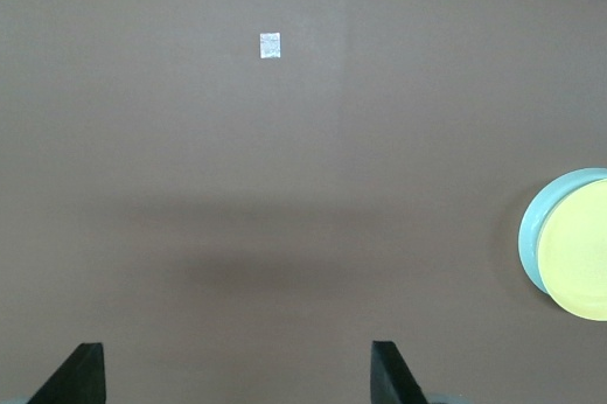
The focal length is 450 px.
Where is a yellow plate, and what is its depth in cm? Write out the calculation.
Position in the image: (587, 235)
Endpoints: (587, 185), (587, 318)
Span in pixels = 318 - 185 = 133 px
Physical span: about 17.3 cm
Distance = focal length * physical span / span in pixels = 450 * 17.3 / 133 = 58.5 cm
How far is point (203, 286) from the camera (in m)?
0.598
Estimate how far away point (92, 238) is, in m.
0.589
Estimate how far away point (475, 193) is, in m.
0.578
